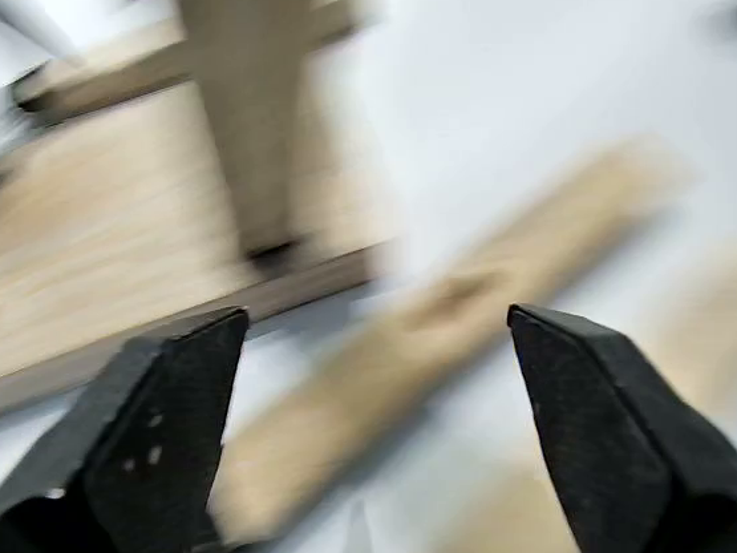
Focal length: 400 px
The distance between the camera and the spot at pixel (202,368) comes out to 79 millimeters.
The image puts the spot at pixel (357,527) at a depth of 148 millimeters.
Of the spot at pixel (397,531) and the spot at pixel (92,81), the shallower in depth is the spot at pixel (397,531).
As for the spot at pixel (167,419) and the spot at pixel (356,36), the farther away is the spot at pixel (356,36).
